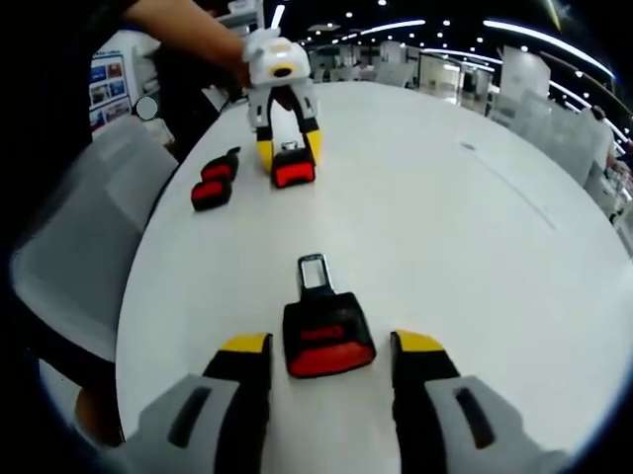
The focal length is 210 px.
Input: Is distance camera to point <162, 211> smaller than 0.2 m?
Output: No.
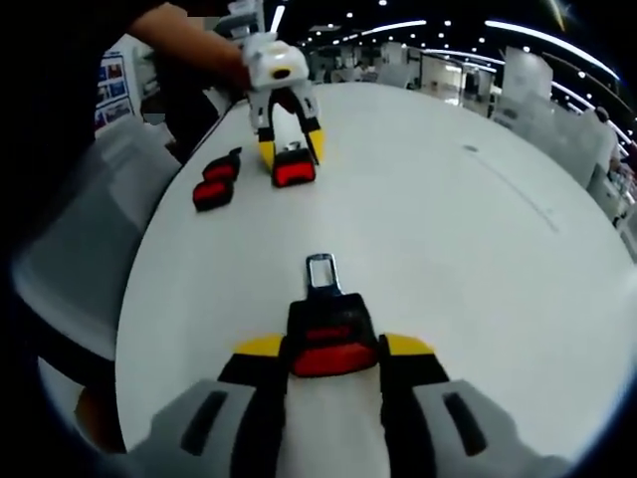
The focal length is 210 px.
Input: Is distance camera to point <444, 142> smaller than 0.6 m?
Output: Yes.
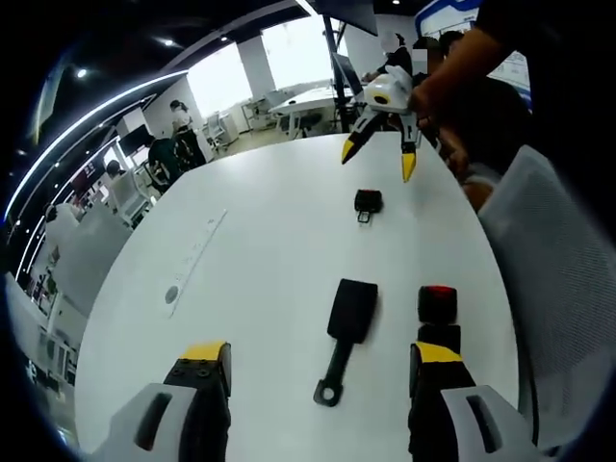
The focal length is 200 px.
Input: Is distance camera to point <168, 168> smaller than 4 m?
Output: Yes.
